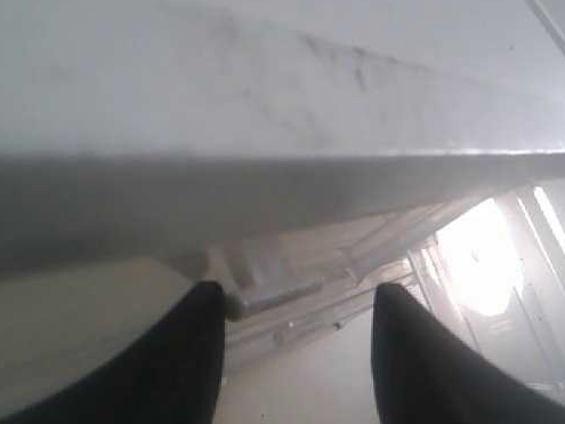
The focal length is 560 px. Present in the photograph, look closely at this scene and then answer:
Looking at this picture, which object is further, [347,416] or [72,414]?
[347,416]

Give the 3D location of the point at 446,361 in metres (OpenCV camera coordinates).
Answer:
(0.025, 0.022, 0.084)

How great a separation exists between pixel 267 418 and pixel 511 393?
0.283m

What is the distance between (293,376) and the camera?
1.206 feet

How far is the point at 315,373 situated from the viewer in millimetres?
382

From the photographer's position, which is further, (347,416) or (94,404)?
(347,416)

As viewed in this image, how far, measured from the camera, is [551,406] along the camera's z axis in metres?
0.071

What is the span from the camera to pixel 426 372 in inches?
3.24

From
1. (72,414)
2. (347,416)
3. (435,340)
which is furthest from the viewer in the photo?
(347,416)

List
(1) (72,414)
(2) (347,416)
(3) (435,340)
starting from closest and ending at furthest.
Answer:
(1) (72,414), (3) (435,340), (2) (347,416)

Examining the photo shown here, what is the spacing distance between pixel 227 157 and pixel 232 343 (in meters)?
0.305

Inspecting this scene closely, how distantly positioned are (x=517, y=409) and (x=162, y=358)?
4.9 cm

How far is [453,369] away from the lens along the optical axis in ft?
0.267

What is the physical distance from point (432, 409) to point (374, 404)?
342 mm

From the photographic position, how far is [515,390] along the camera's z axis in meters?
0.076

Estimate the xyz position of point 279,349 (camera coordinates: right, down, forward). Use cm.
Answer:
(-0.2, 9.0, 37.3)

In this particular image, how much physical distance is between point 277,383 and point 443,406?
0.971 ft

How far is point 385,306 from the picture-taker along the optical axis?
10.7 centimetres

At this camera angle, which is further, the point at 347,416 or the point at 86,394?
the point at 347,416

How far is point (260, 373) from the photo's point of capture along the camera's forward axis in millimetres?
353

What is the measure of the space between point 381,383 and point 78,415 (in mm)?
62

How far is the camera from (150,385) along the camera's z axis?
0.248 ft

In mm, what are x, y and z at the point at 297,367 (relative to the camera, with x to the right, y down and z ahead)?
(10, 102, 374)
